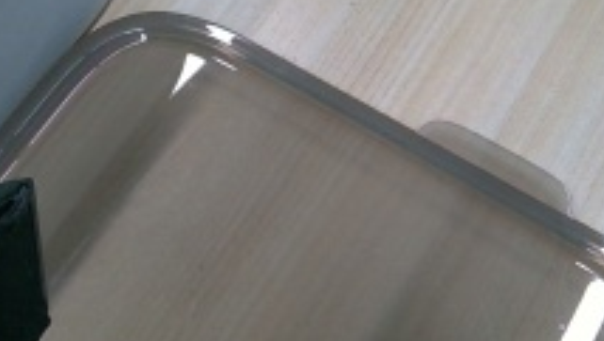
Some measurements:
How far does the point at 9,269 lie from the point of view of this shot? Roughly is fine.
The point at 9,269 is at a depth of 8 cm.
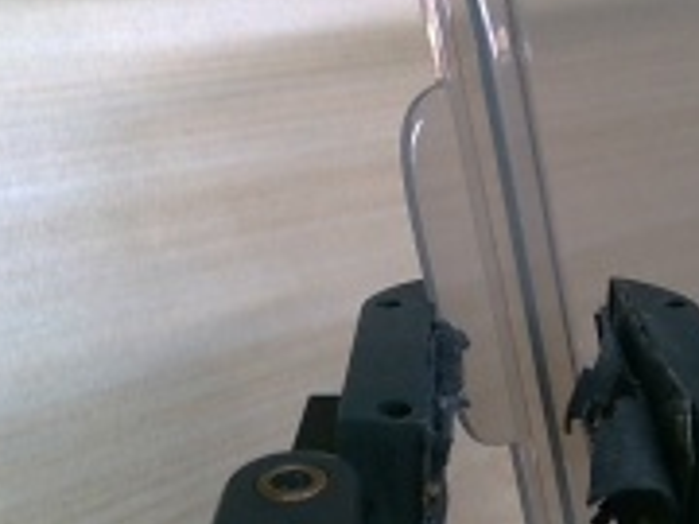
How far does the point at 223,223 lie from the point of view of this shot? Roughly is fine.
The point at 223,223 is at a depth of 15 cm.
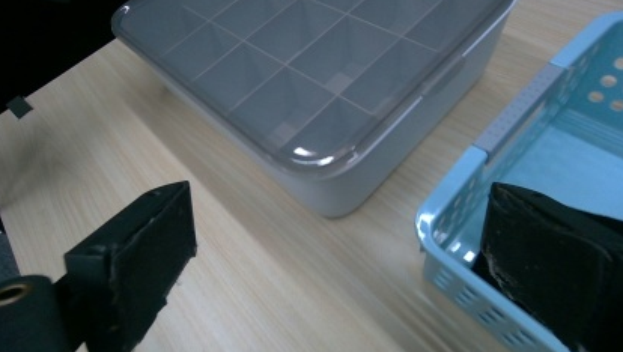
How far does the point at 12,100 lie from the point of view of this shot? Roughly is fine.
The point at 12,100 is at a depth of 44 cm.
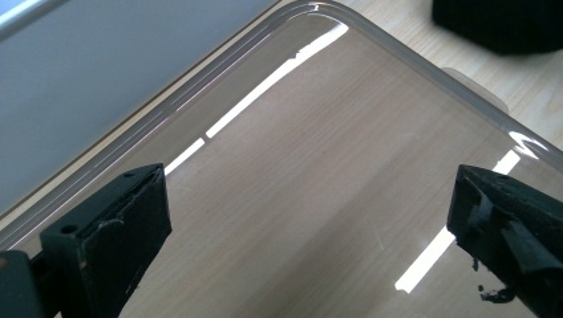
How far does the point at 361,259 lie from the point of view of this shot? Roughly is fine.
The point at 361,259 is at a depth of 13 cm.
